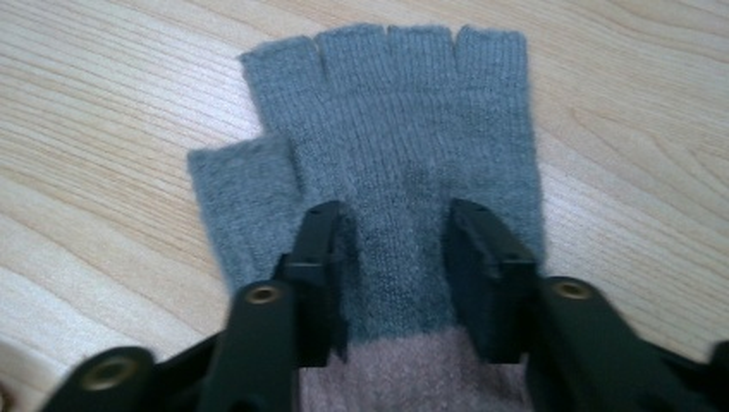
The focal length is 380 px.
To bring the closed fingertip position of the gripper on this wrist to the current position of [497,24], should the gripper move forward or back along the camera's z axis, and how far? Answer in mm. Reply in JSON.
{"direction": "forward", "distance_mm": 23}

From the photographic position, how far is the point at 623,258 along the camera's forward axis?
11.2cm

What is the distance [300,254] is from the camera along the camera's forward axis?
0.236 ft

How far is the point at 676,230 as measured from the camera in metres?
0.11

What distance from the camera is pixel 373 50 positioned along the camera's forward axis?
0.11m

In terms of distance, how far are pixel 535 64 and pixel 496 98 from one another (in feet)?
0.12

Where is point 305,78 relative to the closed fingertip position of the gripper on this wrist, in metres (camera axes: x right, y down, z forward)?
(-0.027, -0.045, 0.000)

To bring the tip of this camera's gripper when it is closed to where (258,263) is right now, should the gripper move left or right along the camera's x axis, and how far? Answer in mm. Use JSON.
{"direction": "left", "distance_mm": 36}

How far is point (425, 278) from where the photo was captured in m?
0.09

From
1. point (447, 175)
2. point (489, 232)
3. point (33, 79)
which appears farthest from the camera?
point (33, 79)

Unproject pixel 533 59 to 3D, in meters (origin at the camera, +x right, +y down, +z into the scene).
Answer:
(0.060, -0.052, 0.131)

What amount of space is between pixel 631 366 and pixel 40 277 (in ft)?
0.50

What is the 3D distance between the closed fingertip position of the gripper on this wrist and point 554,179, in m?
0.06

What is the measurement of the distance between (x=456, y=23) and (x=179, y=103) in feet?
0.34

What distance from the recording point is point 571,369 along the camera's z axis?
0.168 ft

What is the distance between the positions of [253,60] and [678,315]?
0.515 feet

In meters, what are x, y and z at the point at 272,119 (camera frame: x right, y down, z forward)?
(-0.027, -0.025, 0.108)

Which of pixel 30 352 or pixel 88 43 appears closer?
pixel 30 352

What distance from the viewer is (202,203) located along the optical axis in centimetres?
11.9

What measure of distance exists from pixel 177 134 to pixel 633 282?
0.500ft

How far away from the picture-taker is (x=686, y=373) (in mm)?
58

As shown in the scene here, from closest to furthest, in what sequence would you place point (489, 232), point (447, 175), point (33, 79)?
1. point (489, 232)
2. point (447, 175)
3. point (33, 79)

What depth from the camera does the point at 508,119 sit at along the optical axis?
0.346 ft

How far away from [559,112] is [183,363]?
12.9cm

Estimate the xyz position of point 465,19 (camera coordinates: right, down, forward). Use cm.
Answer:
(3.7, -6.8, 13.7)

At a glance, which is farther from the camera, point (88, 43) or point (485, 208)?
point (88, 43)

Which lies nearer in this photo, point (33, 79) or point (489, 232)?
point (489, 232)
